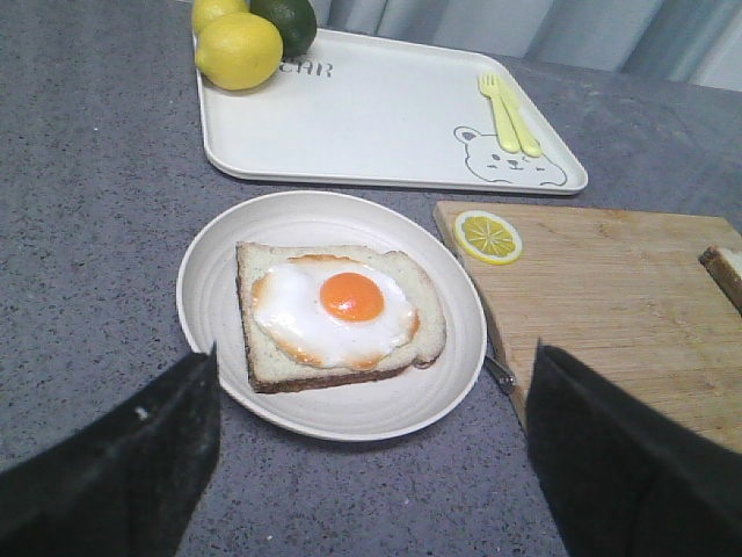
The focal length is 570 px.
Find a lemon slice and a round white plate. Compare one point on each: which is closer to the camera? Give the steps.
Lemon slice: pixel (482, 232), depth ≈ 45.7 cm
Round white plate: pixel (392, 406), depth ≈ 33.5 cm
Comparison: 33.5 < 45.7
Closer: round white plate
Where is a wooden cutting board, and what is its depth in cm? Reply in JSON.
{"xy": [611, 287], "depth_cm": 45.7}
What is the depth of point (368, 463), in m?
0.313
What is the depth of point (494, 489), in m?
0.322
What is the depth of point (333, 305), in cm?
35.1
